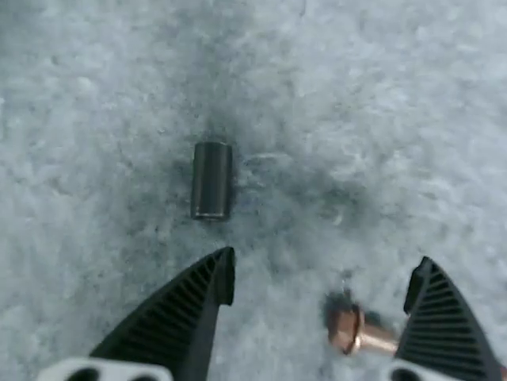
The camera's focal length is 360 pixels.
Width of the short black sleeve please.
0.018 metres
Roughly how far is the short black sleeve near (211,179) from the copper bolt near (356,332) in the actual scene?
[a] 0.054 metres [b] 0.136 metres [c] 0.034 metres [d] 0.085 metres
d
